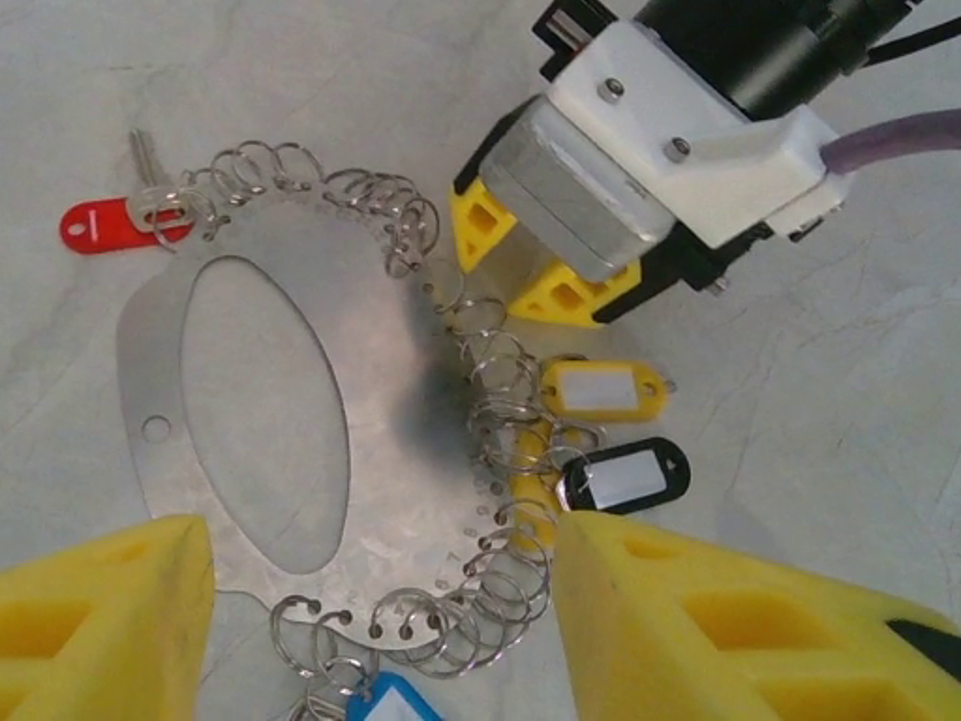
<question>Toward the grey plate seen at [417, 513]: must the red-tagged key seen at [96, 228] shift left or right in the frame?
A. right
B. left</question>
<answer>A.</answer>
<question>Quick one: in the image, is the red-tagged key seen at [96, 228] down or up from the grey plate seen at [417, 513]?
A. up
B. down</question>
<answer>A.</answer>
